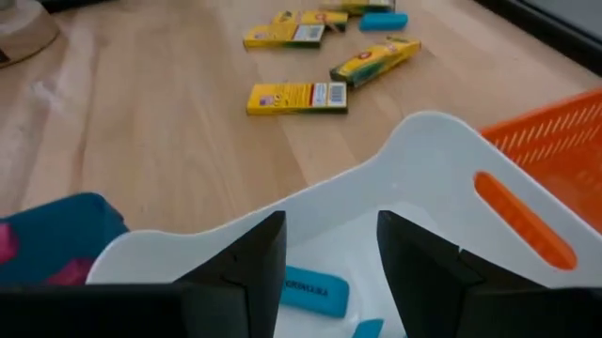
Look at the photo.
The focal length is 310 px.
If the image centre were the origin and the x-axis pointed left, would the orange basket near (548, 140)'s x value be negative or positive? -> Negative
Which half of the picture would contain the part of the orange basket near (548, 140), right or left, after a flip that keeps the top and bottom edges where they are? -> Left
